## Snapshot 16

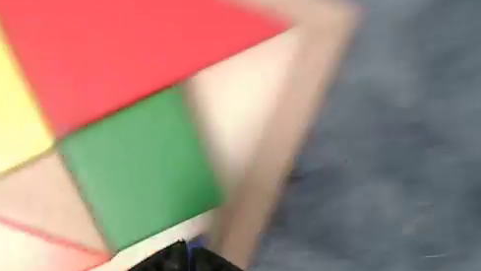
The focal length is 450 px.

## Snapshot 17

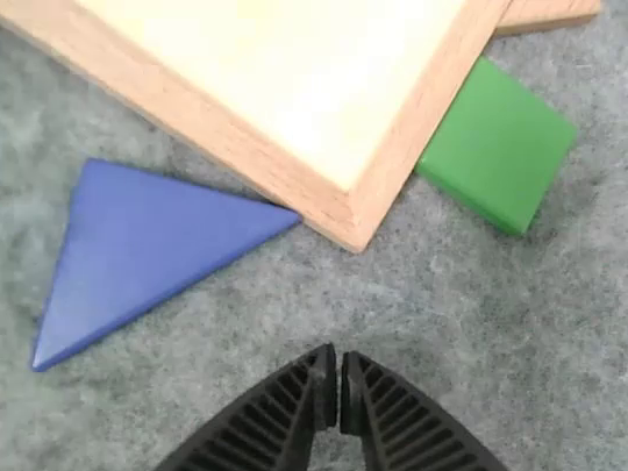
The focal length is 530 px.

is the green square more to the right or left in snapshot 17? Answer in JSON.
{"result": "right"}
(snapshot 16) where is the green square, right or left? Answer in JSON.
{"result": "left"}
